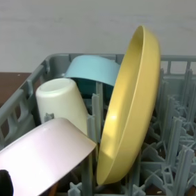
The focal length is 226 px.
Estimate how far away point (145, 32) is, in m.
0.210
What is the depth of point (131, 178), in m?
0.242
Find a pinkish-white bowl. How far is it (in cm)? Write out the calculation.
Pixel: (37, 164)
Opposite edges: (18, 138), (54, 184)
Apparent size = √((54 - 18)² + (184 - 138)²) = 58 px
Real size ≈ 5.0 cm
Distance = focal length · real size / apparent size = 226 · 5.0 / 58 = 19.5 cm
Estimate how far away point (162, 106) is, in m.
0.402
